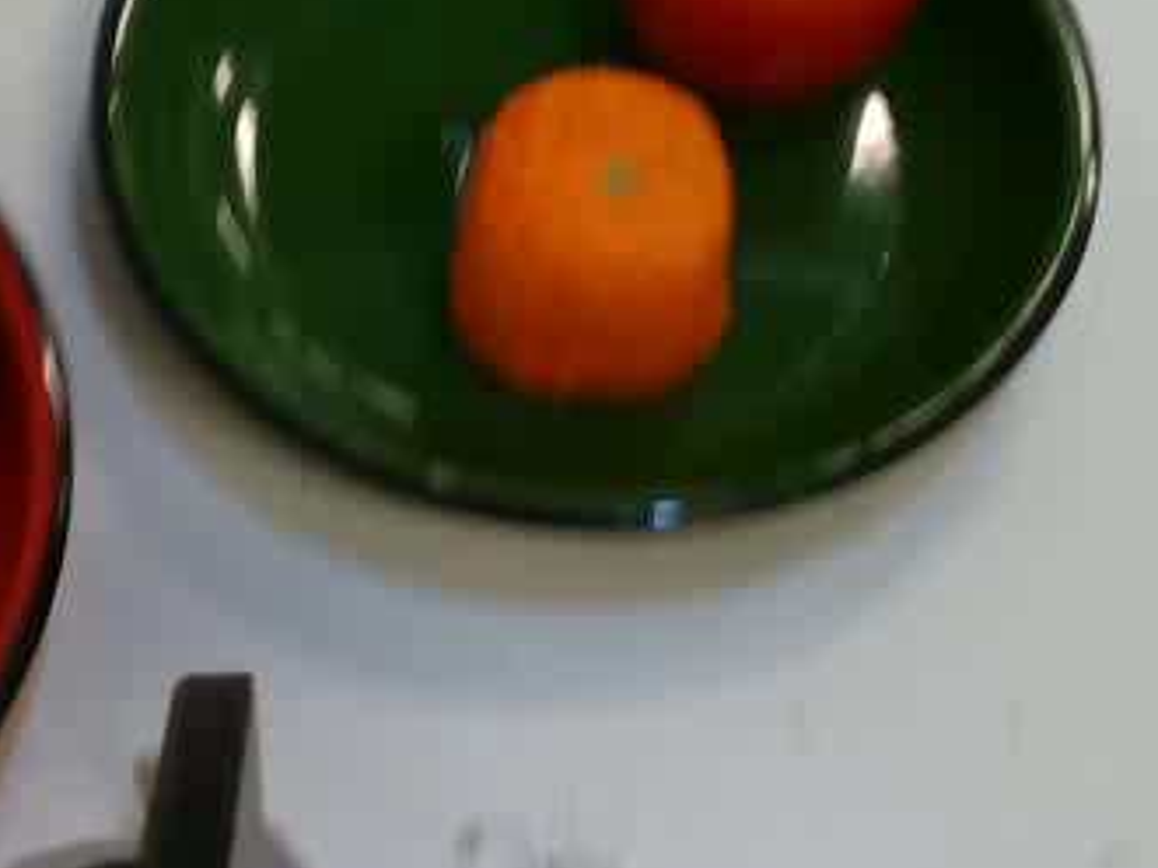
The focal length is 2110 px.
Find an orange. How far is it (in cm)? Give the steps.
Position in the image: (596, 208)
Endpoints: (592, 68), (592, 397)
Span in pixels = 397 - 68 = 329 px
Actual span ~ 7.1 cm
Distance = focal length * actual span / span in pixels = 2110 * 7.1 / 329 = 45.5 cm
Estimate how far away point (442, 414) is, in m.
0.467
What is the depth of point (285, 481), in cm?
46.2
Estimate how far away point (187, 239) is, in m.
0.477
